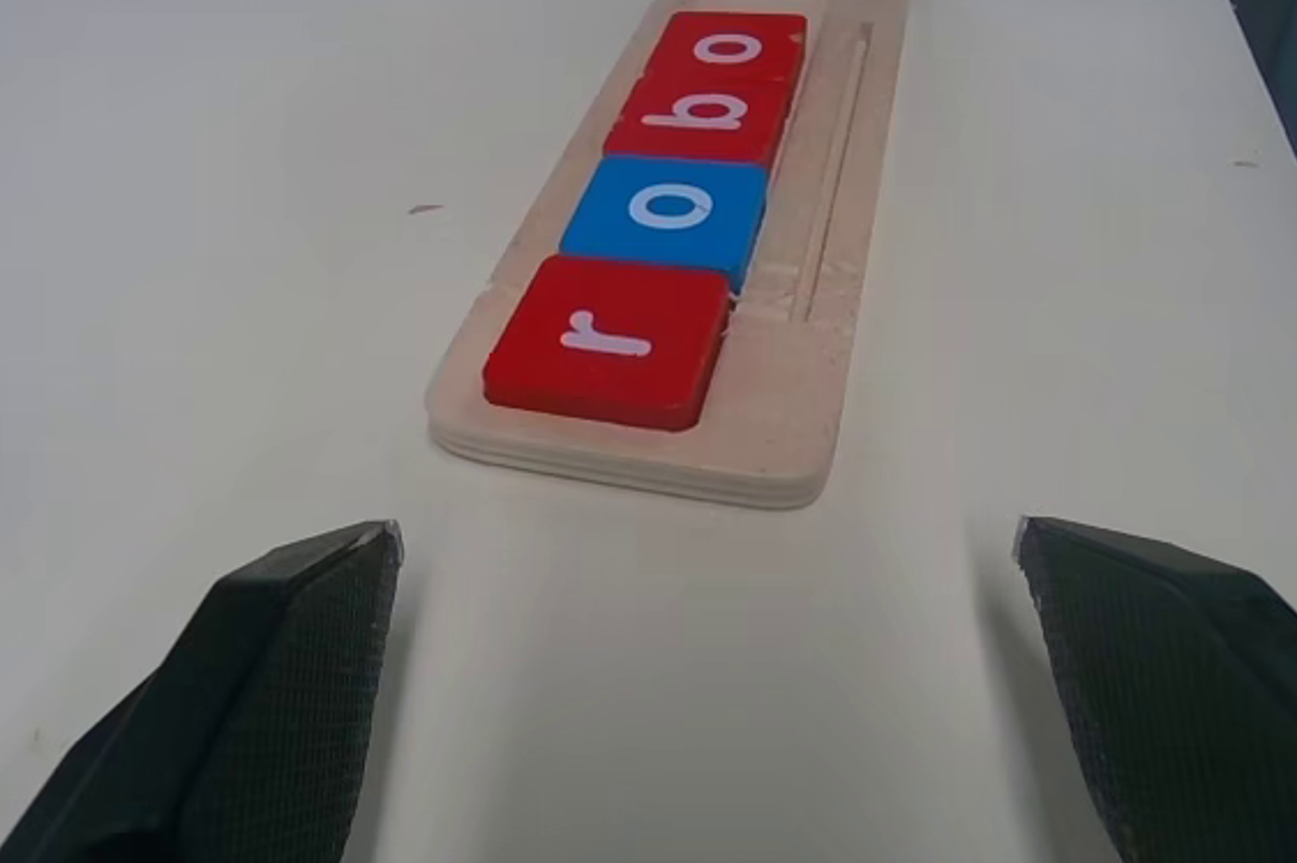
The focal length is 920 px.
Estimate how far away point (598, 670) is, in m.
0.112
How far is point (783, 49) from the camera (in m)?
0.191
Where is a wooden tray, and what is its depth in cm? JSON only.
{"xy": [758, 451], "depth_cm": 12.5}
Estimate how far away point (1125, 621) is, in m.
0.082
